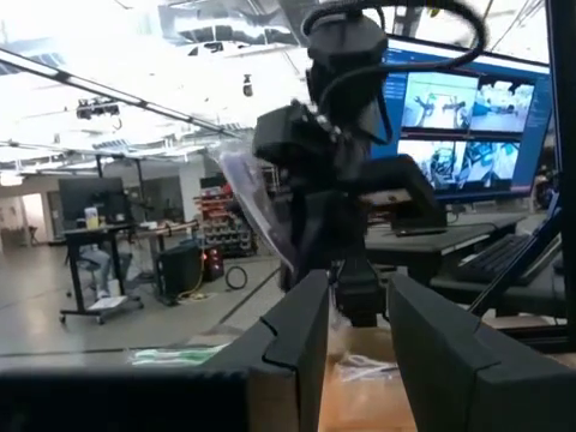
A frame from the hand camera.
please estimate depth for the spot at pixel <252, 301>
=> 4.11 m
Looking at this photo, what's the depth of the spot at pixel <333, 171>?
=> 0.32 m
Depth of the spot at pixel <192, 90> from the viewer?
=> 5.38 m
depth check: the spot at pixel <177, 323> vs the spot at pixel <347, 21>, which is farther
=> The spot at pixel <177, 323>
